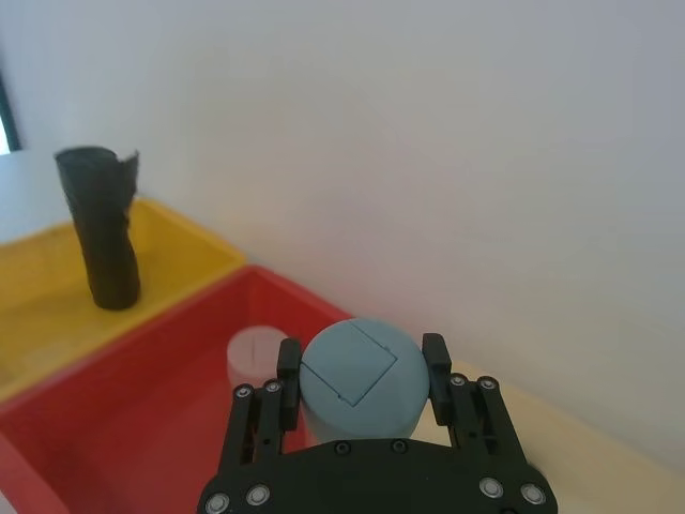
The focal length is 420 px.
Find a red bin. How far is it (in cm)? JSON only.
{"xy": [138, 397], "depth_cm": 35.1}
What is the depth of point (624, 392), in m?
0.354
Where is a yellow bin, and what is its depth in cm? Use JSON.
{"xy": [182, 252], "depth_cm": 47.0}
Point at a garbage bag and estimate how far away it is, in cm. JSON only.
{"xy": [100, 227], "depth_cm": 37.2}
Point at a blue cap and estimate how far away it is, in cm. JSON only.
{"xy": [355, 374], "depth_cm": 15.2}
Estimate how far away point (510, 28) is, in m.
0.292
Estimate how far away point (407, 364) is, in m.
0.155
